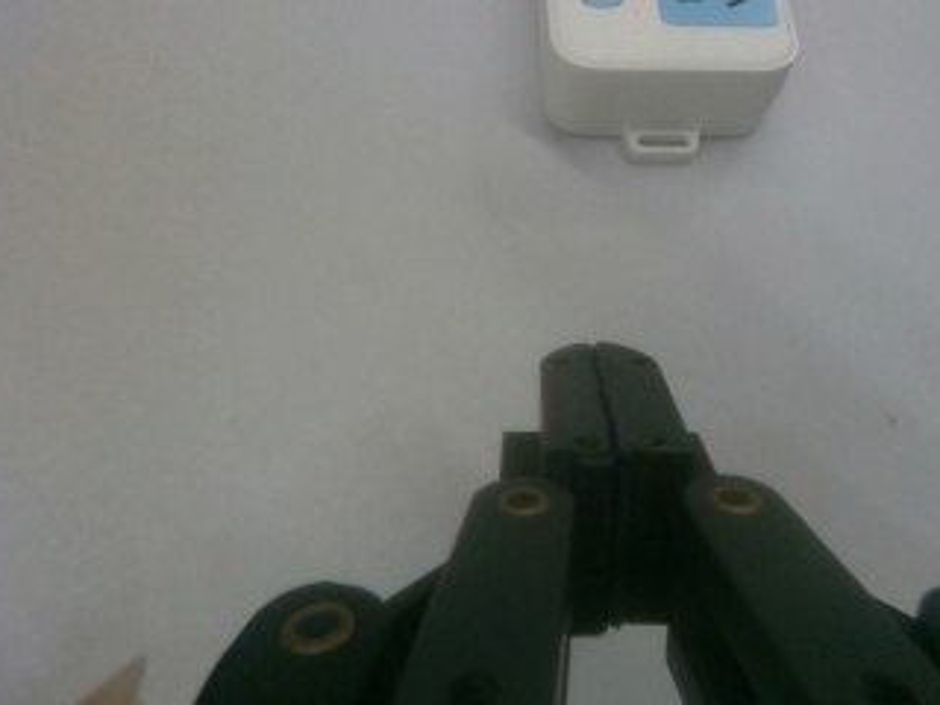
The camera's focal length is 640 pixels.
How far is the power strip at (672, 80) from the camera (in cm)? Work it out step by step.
True span ≈ 6.7 cm
Opposite edges: (544, 80), (782, 80)
Span in pixels = 782 - 544 = 238 px
Depth = focal length * true span / span in pixels = 640 * 6.7 / 238 = 18.0 cm
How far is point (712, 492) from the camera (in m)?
0.074
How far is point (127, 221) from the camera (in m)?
0.175
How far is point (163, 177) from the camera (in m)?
0.181
